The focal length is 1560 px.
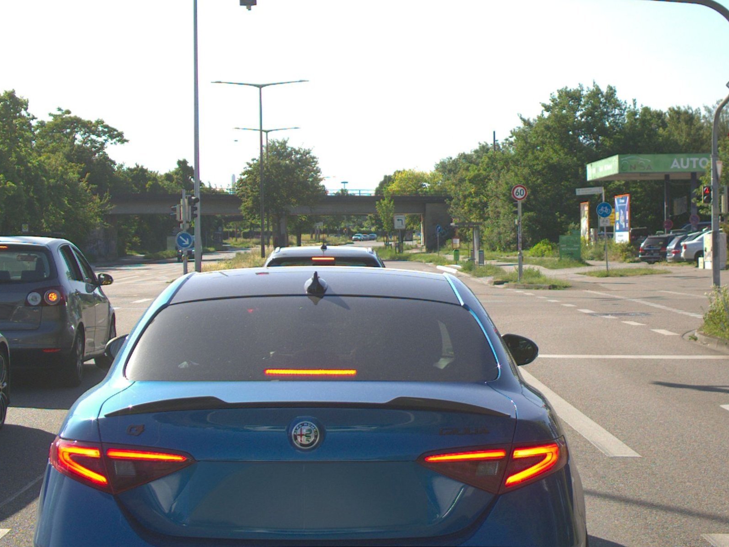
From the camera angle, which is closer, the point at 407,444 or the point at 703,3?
the point at 407,444

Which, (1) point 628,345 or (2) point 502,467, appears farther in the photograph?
(1) point 628,345

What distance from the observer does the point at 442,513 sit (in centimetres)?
464

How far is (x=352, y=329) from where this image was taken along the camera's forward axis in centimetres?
516

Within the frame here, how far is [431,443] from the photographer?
15.0ft

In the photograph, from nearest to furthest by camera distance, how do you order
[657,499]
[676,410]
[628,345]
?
[657,499] → [676,410] → [628,345]

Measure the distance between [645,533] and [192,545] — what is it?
13.9 ft

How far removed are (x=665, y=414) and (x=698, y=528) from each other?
19.0 feet

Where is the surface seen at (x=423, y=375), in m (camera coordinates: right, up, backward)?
(0.19, -0.33, -5.03)

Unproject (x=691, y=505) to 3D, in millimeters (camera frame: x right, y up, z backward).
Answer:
(1957, -1377, -9332)

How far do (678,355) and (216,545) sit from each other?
1761cm

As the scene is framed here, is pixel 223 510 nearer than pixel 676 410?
Yes

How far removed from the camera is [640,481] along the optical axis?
10.2m

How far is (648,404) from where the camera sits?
15.3 metres

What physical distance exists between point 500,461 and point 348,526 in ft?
1.61

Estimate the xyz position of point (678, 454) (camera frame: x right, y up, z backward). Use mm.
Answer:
(2332, -1330, -11565)

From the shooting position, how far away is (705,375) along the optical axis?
18513 millimetres

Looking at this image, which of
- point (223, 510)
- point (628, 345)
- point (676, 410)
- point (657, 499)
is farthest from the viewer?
point (628, 345)

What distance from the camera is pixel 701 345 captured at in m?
23.3

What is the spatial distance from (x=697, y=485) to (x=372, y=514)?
5864mm

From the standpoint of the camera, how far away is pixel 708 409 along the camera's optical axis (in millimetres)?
14832

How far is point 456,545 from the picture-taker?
4.60 m

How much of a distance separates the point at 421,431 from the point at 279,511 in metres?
0.50
